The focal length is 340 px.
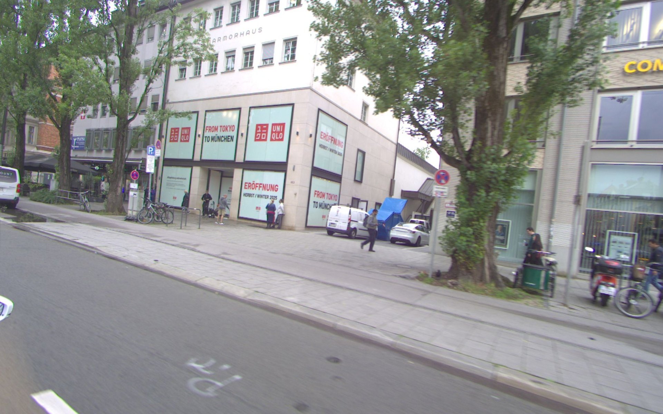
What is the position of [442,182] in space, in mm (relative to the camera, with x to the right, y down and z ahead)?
(2937, -865, 9129)

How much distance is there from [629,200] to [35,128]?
184ft

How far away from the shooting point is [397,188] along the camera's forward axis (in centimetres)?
3515

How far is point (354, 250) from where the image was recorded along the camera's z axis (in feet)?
46.3

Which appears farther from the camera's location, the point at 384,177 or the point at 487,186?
the point at 384,177

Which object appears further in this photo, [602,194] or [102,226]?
[602,194]

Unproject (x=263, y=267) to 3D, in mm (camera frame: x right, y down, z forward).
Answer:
(-1709, 1198, 8334)

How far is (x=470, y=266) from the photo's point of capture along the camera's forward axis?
865 cm

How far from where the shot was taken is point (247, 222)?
74.3 feet

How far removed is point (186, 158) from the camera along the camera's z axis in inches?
1042

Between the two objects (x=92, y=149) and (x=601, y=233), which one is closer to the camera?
(x=601, y=233)

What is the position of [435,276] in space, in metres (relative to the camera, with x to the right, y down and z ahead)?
(2.89, 1.62, 9.59)

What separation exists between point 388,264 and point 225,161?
16993 mm

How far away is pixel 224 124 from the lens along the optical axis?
80.3 ft

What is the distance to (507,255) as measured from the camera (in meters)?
15.0

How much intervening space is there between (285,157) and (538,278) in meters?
16.2

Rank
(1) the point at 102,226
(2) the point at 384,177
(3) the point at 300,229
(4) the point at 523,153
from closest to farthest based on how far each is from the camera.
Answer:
(4) the point at 523,153, (1) the point at 102,226, (3) the point at 300,229, (2) the point at 384,177

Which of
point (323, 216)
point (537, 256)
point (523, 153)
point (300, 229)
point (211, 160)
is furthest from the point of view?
point (211, 160)

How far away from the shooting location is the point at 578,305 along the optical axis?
7677mm

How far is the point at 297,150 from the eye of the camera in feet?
68.8

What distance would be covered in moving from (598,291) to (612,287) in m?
0.70

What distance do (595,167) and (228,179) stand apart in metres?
23.1

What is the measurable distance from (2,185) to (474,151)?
64.2 feet
